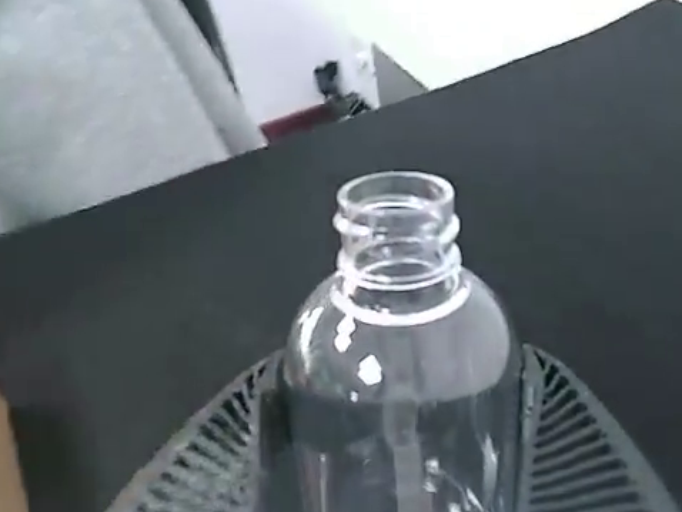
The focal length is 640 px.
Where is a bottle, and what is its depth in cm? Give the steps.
Position in the image: (403, 360)
Edges: (286, 388), (518, 388)
Span in the image = 518 - 286 = 232 px
Actual span: about 4.2 cm
Depth = focal length * actual span / span in the image = 640 * 4.2 / 232 = 11.6 cm
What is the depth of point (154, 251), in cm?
40.5
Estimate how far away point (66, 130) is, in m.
0.44
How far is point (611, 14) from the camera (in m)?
0.58
